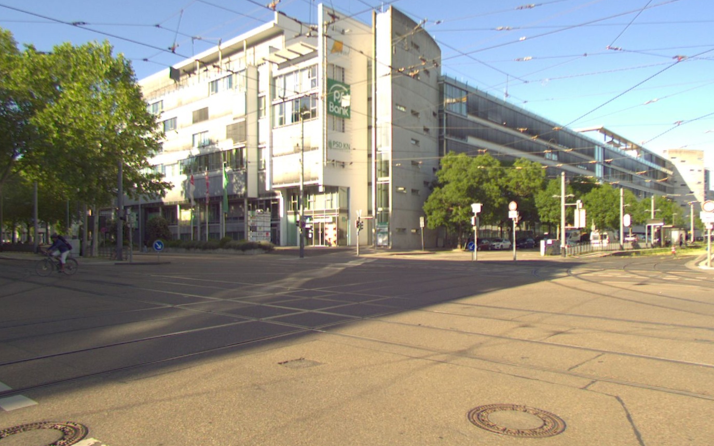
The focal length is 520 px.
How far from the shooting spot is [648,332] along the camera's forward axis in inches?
309

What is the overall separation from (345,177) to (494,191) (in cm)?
1591

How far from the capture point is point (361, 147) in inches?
2317

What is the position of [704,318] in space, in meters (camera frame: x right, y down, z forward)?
(6.24, 1.67, 9.29)

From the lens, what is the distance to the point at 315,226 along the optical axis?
202 ft

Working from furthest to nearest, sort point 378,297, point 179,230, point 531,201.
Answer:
1. point 179,230
2. point 531,201
3. point 378,297

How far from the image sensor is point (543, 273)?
2096 centimetres

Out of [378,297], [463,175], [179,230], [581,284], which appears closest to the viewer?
[378,297]

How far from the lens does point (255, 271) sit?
22252 millimetres

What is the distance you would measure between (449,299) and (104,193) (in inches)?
1225

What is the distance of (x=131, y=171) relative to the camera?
39.5 metres

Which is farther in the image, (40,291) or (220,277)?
(220,277)

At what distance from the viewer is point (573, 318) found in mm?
9272

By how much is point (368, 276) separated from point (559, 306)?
30.0ft

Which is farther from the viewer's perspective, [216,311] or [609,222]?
[609,222]

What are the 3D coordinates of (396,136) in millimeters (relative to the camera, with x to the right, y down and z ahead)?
(4178, -8879, 55246)

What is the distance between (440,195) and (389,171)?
6.07 meters

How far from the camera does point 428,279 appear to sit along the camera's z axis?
1774cm

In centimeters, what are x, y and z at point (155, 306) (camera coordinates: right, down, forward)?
(-434, 175, 1106)

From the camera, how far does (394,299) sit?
39.8ft

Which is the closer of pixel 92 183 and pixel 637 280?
pixel 637 280

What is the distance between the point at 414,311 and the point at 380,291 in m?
3.92

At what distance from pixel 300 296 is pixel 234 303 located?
5.65 feet
